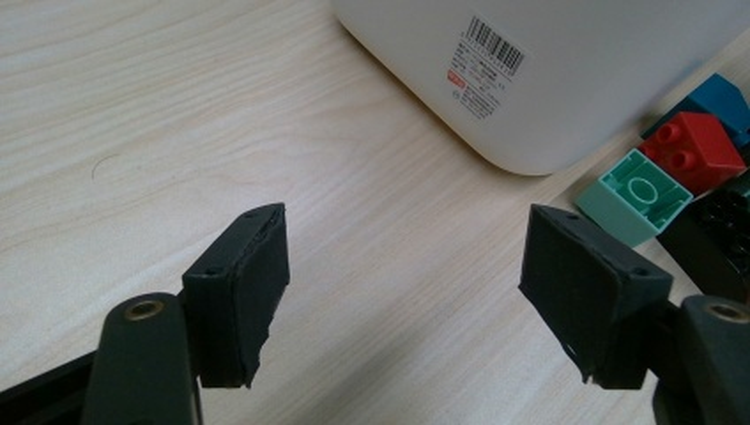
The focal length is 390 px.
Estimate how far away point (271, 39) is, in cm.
21.0
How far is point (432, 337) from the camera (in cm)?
14.4
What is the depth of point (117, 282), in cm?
13.8
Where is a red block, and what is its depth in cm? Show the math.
Pixel: (688, 146)
Endpoints: (668, 123), (718, 183)
Apparent size = √((718 - 668)² + (183 - 123)²) = 78 px
True size ≈ 3.4 cm
Depth = focal length · true size / apparent size = 390 · 3.4 / 78 = 17.0 cm
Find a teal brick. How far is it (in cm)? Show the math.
Pixel: (634, 199)
Endpoints: (607, 173), (662, 228)
Apparent size = √((662 - 607)² + (228 - 173)²) = 78 px
True size ≈ 3.1 cm
Depth = focal length · true size / apparent size = 390 · 3.1 / 78 = 15.5 cm
